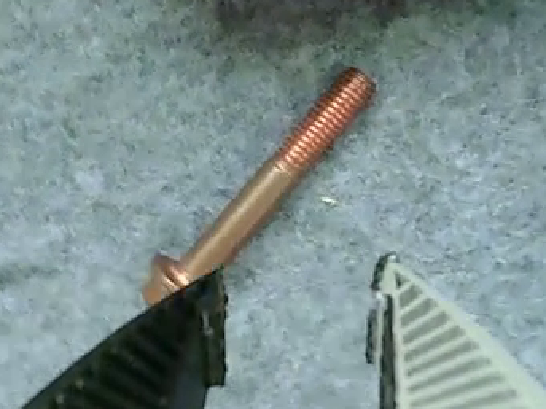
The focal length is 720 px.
Question: Guess how far the surface at [378, 144] is from the lens.
Answer: 18cm

Question: Depth ordering question: the surface at [483, 38] in front of the surface at [117, 363] relative to the camera?
Answer: nope

Question: How far away does the surface at [53, 204] sit from the point where this was shot?
Answer: 18cm

